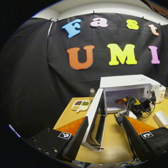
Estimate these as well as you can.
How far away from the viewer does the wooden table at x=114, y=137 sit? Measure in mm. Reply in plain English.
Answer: Its depth is about 261 millimetres.
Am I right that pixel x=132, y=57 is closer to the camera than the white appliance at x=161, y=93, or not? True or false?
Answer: false
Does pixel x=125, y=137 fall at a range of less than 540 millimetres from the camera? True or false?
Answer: true
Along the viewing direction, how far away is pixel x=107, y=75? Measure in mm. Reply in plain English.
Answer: Estimated at 756 millimetres.
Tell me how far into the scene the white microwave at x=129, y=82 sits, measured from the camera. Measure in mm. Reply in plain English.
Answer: It's roughly 386 millimetres from the lens.
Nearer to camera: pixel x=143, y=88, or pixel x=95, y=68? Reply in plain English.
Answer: Looks like pixel x=143, y=88.
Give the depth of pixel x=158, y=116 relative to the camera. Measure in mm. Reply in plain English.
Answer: I'd estimate 252 millimetres.
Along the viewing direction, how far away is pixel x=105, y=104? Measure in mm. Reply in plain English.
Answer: Depth: 428 millimetres.
